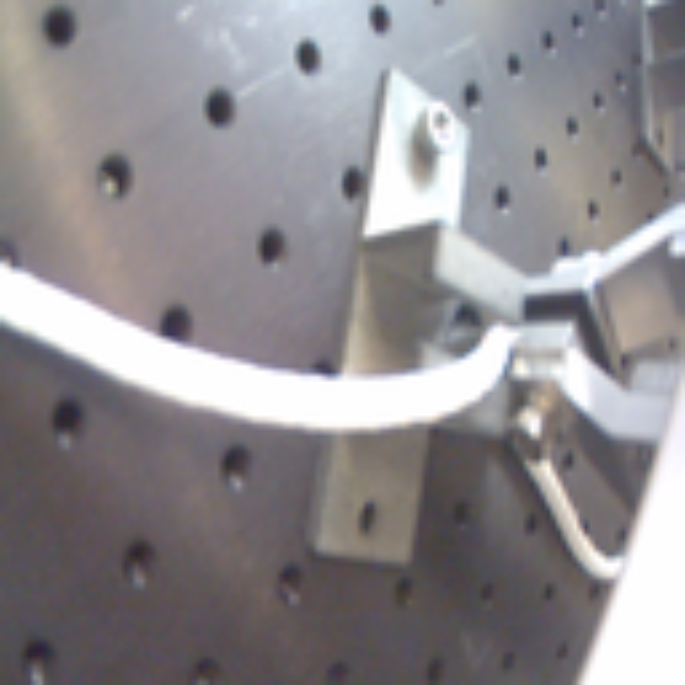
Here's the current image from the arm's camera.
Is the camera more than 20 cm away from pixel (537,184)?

no

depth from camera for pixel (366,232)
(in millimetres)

~120 mm

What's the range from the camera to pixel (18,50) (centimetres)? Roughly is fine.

~8 cm

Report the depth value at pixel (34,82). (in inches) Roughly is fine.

~3 in

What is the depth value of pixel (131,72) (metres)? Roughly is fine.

~0.09 m

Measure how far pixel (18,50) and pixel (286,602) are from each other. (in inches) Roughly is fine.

~4 in

